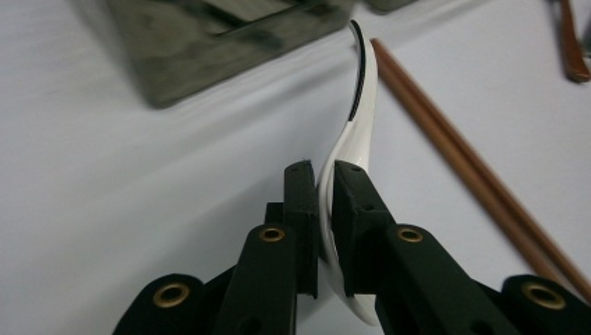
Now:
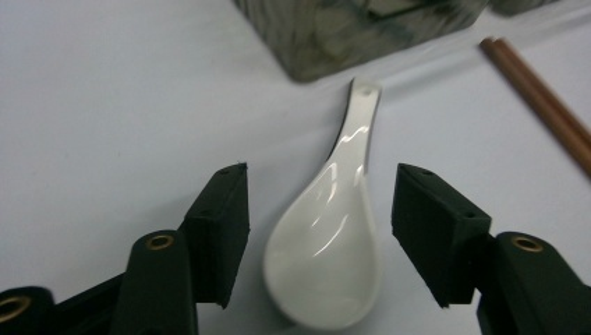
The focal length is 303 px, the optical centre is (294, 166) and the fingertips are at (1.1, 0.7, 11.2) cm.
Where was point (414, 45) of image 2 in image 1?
[288, 51]
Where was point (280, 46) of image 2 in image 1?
[131, 70]
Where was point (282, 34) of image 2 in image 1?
[125, 58]
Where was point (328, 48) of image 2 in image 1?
[176, 70]
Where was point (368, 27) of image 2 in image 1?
[218, 44]
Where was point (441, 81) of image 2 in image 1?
[317, 88]
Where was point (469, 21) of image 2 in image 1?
[344, 21]
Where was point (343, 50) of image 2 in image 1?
[199, 70]
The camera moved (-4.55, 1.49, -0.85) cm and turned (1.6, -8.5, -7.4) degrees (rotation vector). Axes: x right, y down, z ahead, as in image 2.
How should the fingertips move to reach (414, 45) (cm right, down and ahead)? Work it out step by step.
Same point in image 1: (288, 51)
Lens distortion: small
Corrected for the turn = (288, 51) rotated by (-1.6, 8.5, 7.4) degrees = (347, 62)
Parallax in x = 347 − 414 = -67 px
Pixels from centre = 347 − 294 = 53 px
Depth = (focal length × move right − pixels from centre × move ahead) / parallax = (303 × (-4.55) − 53 × (-0.85)) / (-67) = (-1378.65 − (-45.05)) / (-67) = -1333.6 / (-67) = 19.9 cm
Right of the camera = (x − centre x) × depth / focal length = (414 − 294) × 19.9 / 303 = 7.9 cm
Down from the camera = (y − centre y) × depth / focal length = (45 − 166) × 19.9 / 303 = -7.9 cm
From the fingertips = (right, down, depth) − fingertips = (7.9, -7.9, 19.9) − (1.1, 0.7, 11.2) = (6.8, -8.6, 8.7) cm
Would the fingertips close on that exact spot? no
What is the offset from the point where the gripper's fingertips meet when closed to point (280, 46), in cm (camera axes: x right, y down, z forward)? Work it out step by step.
Same point in image 1: (131, 70)
Lens distortion: small
Corrected for the turn = (131, 70) rotated by (-1.6, 8.5, 7.4) degrees = (198, 69)
Parallax in x = 198 − 280 = -82 px
Pixels from centre = 198 − 294 = -96 px
Depth = (focal length × move right − pixels from centre × move ahead) / parallax = (303 × (-4.55) − (-96) × (-0.85)) / (-82) = (-1378.65 − 81.6) / (-82) = -1460.25 / (-82) = 17.8 cm
Right of the camera = (x − centre x) × depth / focal length = (280 − 294) × 17.8 / 303 = -0.8 cm
Down from the camera = (y − centre y) × depth / focal length = (46 − 166) × 17.8 / 303 = -7.0 cm
From the fingertips = (right, down, depth) − fingertips = (-0.8, -7.0, 17.8) − (1.1, 0.7, 11.2) = (-1.9, -7.7, 6.6) cm
Would the fingertips close on that exact spot? no
